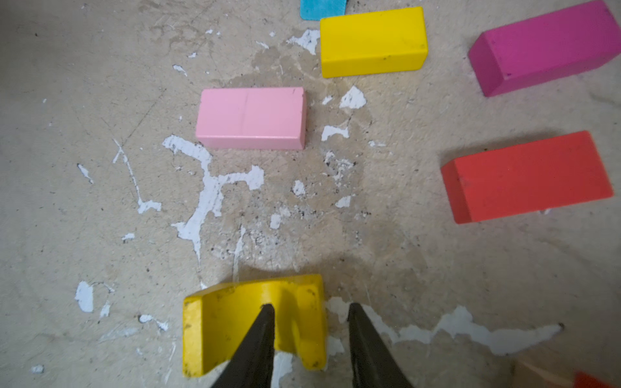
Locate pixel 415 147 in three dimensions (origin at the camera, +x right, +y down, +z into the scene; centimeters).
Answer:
(5.9, -2.4, 12.3)

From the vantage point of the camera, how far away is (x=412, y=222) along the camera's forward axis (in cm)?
11.5

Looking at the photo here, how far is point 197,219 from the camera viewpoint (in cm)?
12.9

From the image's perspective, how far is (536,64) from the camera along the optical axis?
109 mm

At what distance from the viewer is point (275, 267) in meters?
0.12

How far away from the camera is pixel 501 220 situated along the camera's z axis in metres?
0.11

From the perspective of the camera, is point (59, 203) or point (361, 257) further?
point (59, 203)

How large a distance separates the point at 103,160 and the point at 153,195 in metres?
0.04

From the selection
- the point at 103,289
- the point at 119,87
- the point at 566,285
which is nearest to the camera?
the point at 566,285

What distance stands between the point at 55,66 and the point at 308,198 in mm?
214

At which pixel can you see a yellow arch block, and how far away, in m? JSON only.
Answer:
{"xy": [235, 322], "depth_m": 0.100}

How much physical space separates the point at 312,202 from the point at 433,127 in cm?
7.9

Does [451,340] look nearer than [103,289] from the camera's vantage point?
Yes

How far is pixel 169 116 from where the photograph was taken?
144 millimetres

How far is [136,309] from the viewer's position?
0.12 m

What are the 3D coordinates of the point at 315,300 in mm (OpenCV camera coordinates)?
(2, 43, 94)

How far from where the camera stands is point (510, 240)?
0.11m

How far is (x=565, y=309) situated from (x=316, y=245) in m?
0.12
